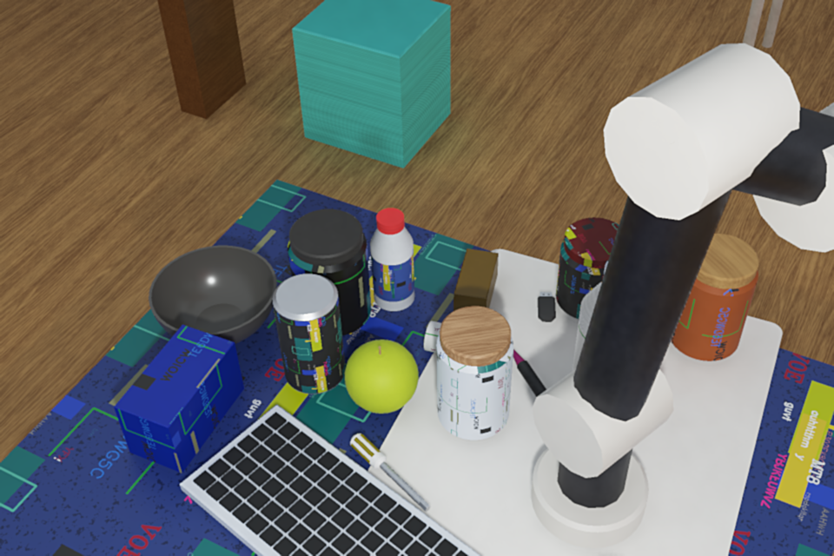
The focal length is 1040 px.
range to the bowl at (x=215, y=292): 1.209 metres
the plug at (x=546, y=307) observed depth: 1.179 metres
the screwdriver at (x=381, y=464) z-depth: 1.026 metres
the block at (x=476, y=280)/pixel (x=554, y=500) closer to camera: pixel (x=554, y=500)
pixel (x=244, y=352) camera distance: 1.154 metres
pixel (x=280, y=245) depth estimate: 1.279 metres
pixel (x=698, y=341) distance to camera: 1.105 metres
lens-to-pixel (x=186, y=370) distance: 1.037 metres
